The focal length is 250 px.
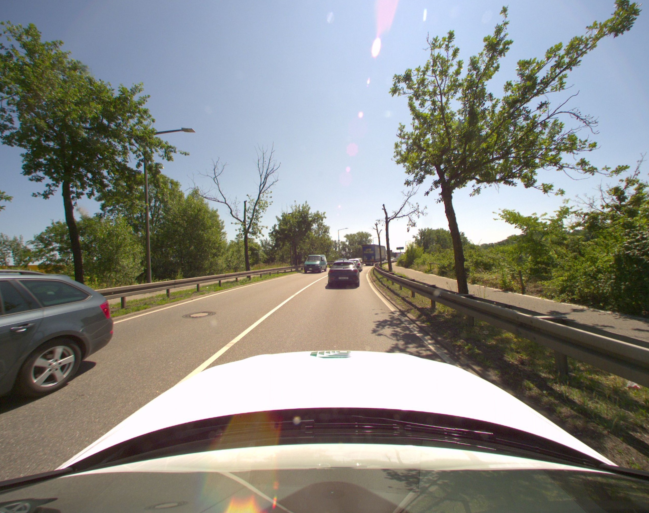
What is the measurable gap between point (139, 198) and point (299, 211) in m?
22.1

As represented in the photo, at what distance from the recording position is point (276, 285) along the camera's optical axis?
1474cm

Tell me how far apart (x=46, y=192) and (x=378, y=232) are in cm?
2679

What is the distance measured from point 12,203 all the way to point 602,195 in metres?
29.7

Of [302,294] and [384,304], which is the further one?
[302,294]

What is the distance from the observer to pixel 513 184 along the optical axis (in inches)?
278

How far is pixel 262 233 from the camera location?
18899 millimetres

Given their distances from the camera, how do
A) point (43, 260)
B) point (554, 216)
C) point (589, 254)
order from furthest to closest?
1. point (43, 260)
2. point (554, 216)
3. point (589, 254)

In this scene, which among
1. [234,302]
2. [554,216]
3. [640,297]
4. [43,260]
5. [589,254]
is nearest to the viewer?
[640,297]

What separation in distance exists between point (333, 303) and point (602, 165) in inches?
282

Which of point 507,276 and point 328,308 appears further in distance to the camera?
point 507,276

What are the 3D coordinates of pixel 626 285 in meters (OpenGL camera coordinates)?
(6.36, -0.60, -5.19)

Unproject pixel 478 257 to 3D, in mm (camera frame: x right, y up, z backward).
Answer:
(8069, -54, -13009)

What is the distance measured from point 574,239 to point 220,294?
1363cm

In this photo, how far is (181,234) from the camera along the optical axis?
19.1m

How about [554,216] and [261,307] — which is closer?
[261,307]

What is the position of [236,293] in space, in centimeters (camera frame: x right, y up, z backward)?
(-414, -169, -1165)

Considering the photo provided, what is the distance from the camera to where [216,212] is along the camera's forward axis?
2136cm

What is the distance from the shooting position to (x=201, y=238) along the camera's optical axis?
19758 millimetres

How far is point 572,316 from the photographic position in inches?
210

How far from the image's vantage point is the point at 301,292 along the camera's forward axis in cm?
1145

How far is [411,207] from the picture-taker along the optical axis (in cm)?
1703

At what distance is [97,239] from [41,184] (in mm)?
16070
